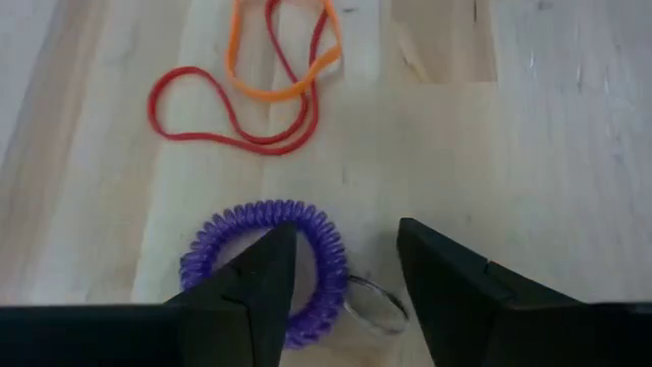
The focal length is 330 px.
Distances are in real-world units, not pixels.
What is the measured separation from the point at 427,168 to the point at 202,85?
9.9 centimetres

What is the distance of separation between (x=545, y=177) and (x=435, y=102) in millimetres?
45

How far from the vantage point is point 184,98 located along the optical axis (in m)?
0.142

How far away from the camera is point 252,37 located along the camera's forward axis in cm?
14.6

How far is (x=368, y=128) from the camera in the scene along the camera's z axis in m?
0.124

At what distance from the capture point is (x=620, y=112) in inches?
4.34

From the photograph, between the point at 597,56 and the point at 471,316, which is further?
the point at 597,56

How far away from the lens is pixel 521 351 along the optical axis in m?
0.054

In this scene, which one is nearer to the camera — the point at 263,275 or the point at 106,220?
the point at 263,275

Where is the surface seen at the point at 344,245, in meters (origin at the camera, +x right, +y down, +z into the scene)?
(0.007, 0.021, 0.113)

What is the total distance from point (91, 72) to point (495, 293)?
18.6 centimetres

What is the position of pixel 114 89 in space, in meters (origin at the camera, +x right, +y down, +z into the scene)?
(-0.096, -0.043, 0.150)

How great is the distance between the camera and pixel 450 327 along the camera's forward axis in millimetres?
76

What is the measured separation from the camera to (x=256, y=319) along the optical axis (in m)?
0.061

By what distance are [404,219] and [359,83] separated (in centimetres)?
5.7

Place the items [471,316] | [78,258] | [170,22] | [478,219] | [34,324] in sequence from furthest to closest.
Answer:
[170,22]
[78,258]
[478,219]
[471,316]
[34,324]

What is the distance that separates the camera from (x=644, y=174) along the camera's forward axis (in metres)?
0.104

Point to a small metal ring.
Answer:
(369, 312)
